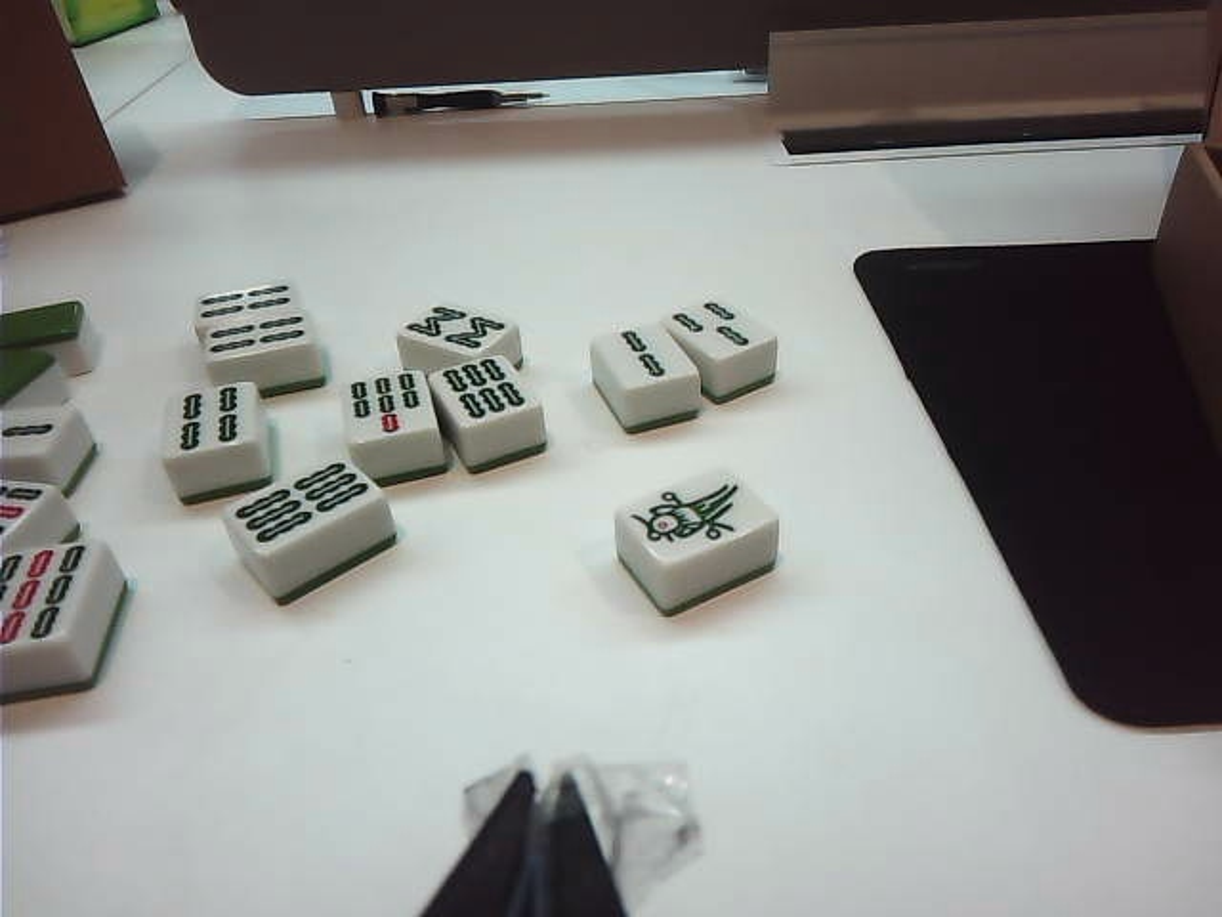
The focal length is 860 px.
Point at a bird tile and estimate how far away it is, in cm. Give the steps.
Location: (697, 541)
Endpoints: (627, 569), (768, 507)
Size in pixels = sqrt((768 - 627)**2 + (569 - 507)**2) = 154 px
Real size ~ 4.8 cm
Distance = focal length * real size / size in pixels = 860 * 4.8 / 154 = 26.8 cm
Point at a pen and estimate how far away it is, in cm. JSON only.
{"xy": [461, 98], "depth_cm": 68.9}
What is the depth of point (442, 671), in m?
0.25
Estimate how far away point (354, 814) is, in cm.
22.0
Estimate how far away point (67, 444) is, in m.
0.33
